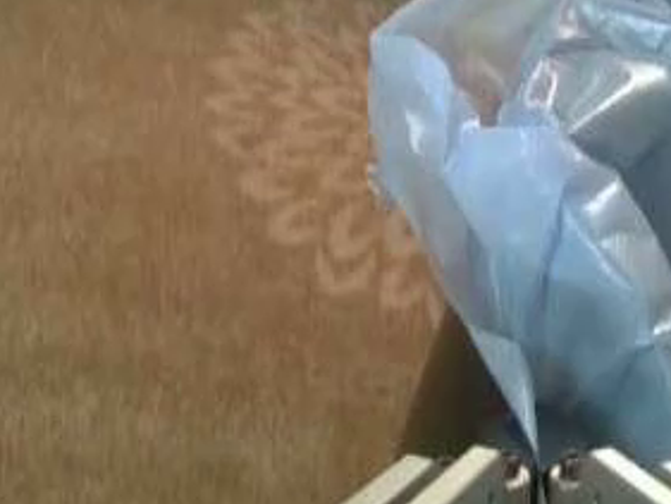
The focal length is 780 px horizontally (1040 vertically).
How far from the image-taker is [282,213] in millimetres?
641

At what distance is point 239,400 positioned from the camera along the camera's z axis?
20.84 inches

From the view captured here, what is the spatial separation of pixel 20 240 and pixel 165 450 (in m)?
0.165

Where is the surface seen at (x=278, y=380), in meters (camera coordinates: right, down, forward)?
(-0.034, 0.064, 0.543)

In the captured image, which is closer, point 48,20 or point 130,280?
point 130,280

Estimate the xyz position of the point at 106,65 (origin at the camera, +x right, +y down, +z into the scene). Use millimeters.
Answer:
(-192, -122, 717)

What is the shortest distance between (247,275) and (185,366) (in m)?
0.078

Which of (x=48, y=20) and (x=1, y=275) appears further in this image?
(x=48, y=20)

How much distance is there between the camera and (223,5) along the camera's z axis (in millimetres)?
816

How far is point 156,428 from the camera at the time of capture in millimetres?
507

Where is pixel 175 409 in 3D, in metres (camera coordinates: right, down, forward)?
(-0.094, 0.072, 0.517)

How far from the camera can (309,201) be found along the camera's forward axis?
654 millimetres

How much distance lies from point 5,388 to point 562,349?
395 millimetres

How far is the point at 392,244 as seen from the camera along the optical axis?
644 mm

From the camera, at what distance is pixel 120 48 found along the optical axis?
0.735m

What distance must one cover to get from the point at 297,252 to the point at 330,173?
8.5cm

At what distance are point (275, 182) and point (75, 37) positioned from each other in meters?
0.217

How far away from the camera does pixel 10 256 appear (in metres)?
0.568

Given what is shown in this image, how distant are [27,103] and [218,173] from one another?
0.150 metres

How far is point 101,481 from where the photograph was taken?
48.1 cm
